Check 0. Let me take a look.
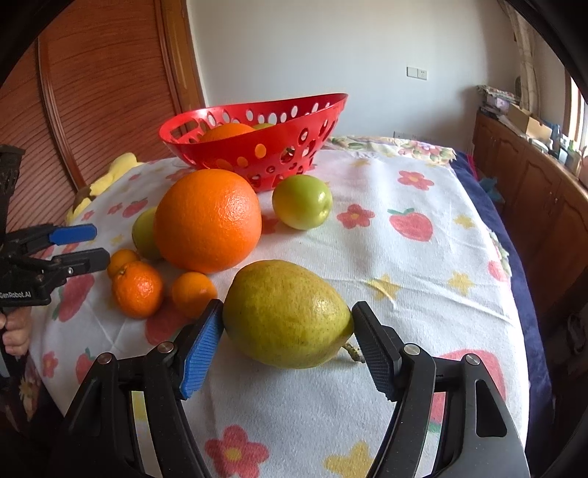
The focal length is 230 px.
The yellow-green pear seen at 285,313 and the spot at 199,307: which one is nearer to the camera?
the yellow-green pear seen at 285,313
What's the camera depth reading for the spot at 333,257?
about 18.1 centimeters
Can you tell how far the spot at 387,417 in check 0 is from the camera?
about 8.9 centimeters
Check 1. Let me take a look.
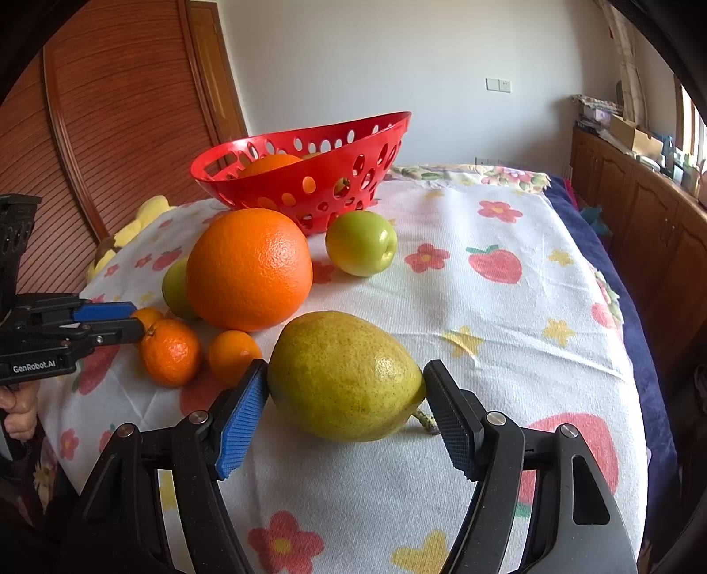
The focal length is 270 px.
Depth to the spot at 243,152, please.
about 32.1 centimeters
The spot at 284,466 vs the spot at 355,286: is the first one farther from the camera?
nope
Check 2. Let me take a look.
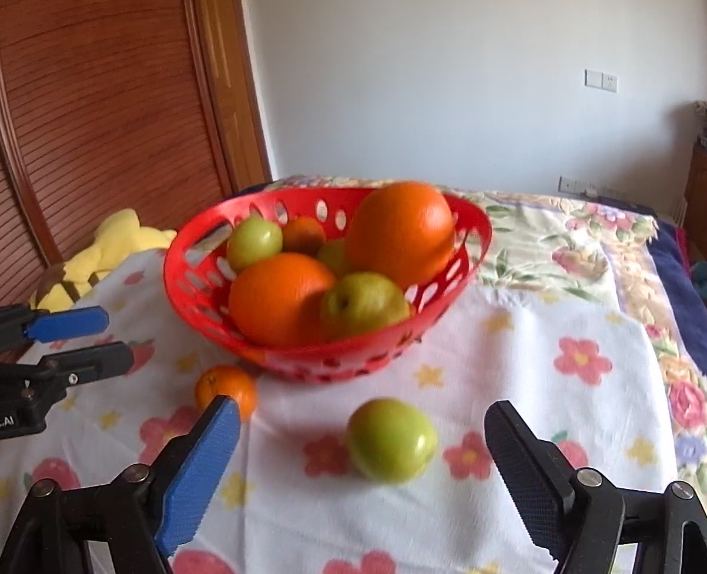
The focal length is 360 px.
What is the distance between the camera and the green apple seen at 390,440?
about 18.0 centimeters
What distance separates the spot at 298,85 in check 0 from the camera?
about 156.6 centimeters
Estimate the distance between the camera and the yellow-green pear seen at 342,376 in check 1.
about 9.3 centimeters
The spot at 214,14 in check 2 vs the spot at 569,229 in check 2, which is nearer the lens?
the spot at 569,229 in check 2
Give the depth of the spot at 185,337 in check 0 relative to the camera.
about 8.3 centimeters
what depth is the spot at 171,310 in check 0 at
about 15.7 centimeters
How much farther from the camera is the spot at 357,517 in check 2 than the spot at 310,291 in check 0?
8.1 centimeters
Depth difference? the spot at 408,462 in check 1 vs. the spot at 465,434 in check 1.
about 3.8 centimeters
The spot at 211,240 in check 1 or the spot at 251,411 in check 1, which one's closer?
the spot at 251,411 in check 1
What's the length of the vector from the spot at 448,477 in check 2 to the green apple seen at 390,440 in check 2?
about 5.4 centimeters
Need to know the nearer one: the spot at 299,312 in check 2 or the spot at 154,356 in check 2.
the spot at 299,312 in check 2
